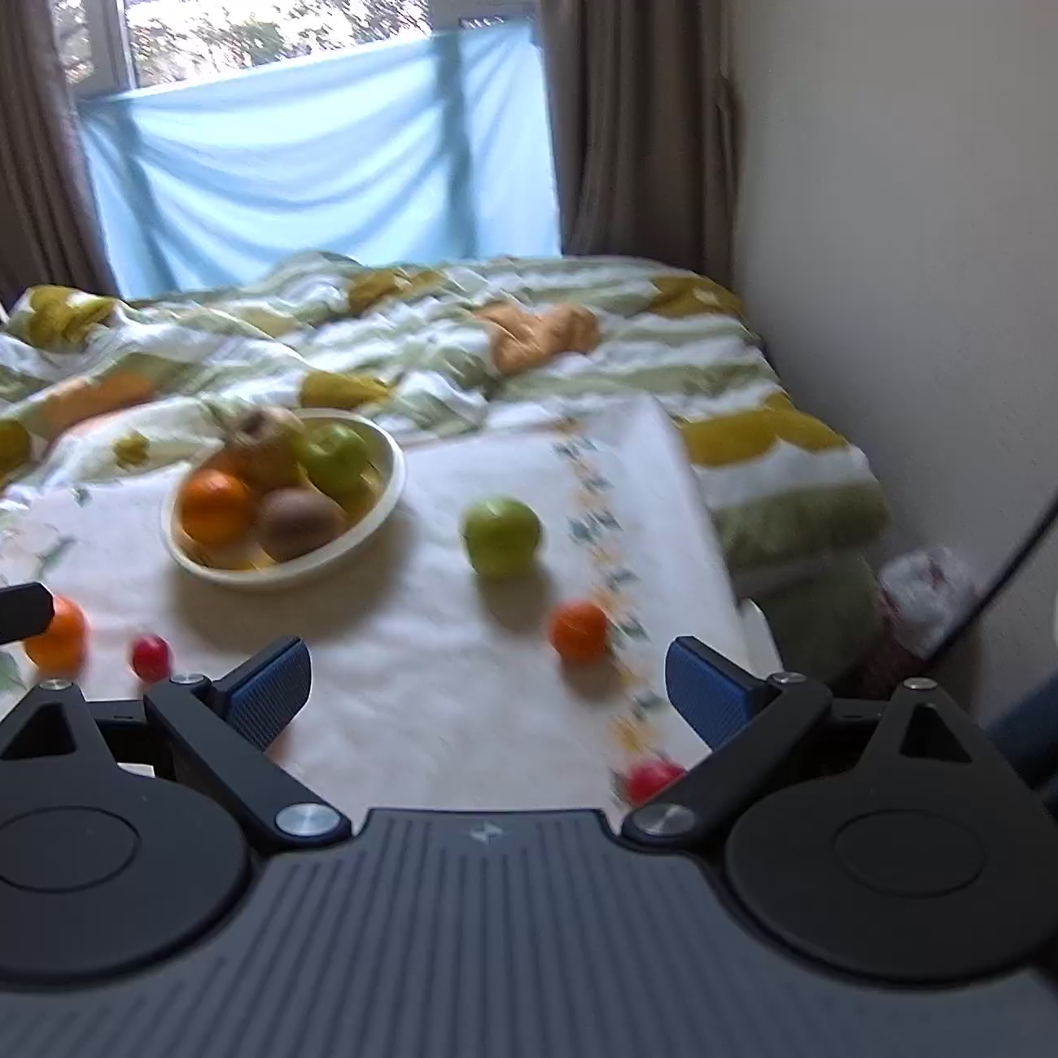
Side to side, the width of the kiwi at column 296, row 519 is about 61 mm.
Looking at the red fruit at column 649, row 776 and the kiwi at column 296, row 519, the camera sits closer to the red fruit.
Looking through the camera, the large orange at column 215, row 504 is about 423 mm away.
